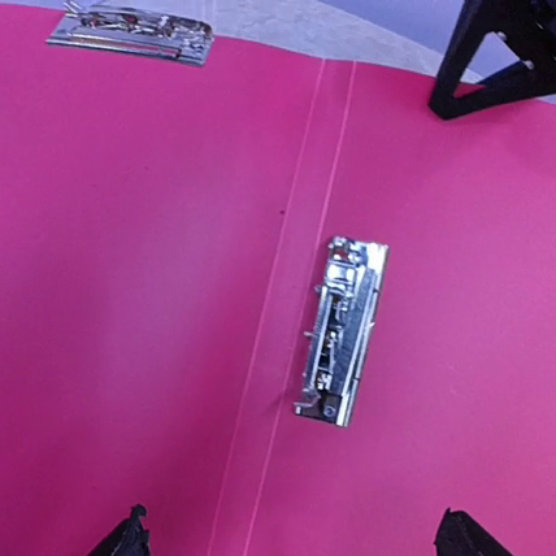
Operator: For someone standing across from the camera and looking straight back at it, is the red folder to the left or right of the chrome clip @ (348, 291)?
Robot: right
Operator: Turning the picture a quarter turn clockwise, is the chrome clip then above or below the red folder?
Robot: below
